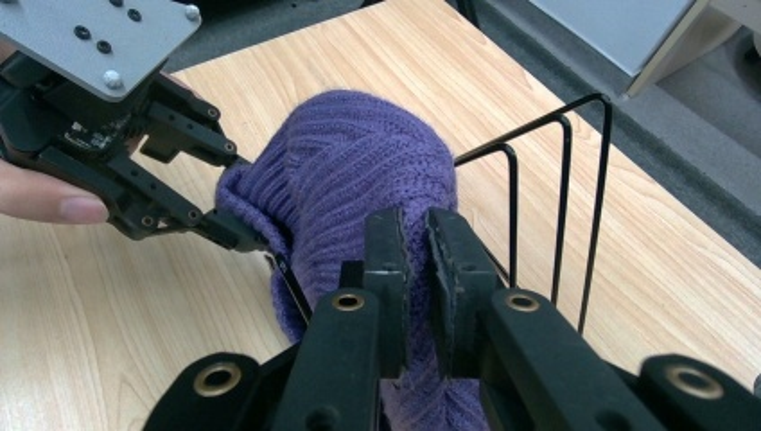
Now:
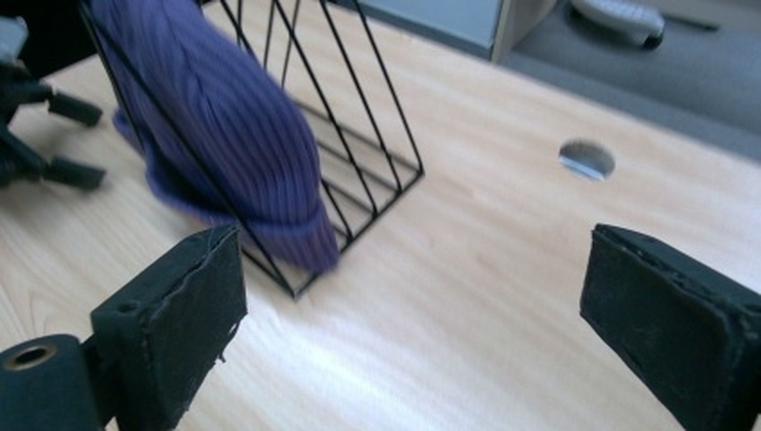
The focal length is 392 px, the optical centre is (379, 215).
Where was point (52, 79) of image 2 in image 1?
[182, 71]
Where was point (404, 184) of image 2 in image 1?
hidden
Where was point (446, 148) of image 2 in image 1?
[607, 326]
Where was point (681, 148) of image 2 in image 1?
out of view
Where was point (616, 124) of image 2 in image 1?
out of view
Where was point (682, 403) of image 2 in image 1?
on the gripper
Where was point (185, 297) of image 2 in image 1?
on the gripper
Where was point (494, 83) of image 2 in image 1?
[685, 238]
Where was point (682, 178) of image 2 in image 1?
out of view
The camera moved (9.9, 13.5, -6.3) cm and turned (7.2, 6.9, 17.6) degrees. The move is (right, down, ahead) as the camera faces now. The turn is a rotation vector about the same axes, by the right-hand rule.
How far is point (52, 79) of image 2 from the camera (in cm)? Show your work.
Same point in image 1: (182, 71)
Lens distortion: small
Without the rotation = (182, 71) rotated by (-7.2, -6.9, -17.6) degrees = (97, 191)
Disparity in y = 191 - 79 = 112 px
Pixels from centre = 191 - 215 = -24 px
Depth = (focal length × move down - pixels from centre × move ahead) / disparity = (392 × 13.5 - (-24) × (-6.3)) / 112 = (5292 - 151.2) / 112 = 5140.8 / 112 = 45.9 cm
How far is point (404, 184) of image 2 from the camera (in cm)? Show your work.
Same point in image 1: hidden, so can't triangulate
Depth by eye ≈ 34.3 cm
